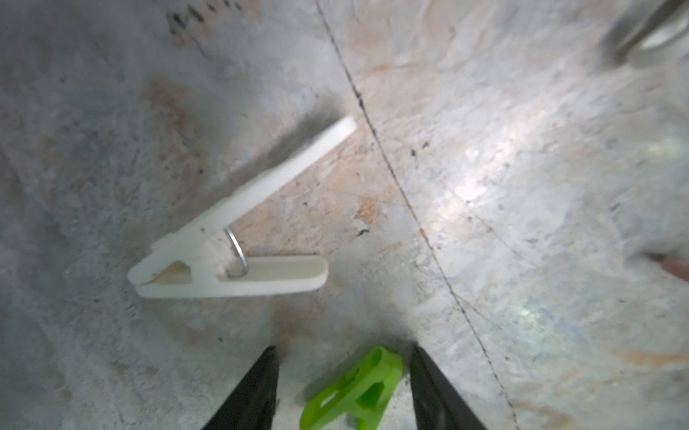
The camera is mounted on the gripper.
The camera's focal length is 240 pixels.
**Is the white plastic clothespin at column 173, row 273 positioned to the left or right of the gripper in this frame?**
left

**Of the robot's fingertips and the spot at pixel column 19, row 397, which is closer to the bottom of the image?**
the spot at pixel column 19, row 397

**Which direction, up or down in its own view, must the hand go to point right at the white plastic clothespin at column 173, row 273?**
up

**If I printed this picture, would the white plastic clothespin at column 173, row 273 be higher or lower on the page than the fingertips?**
higher

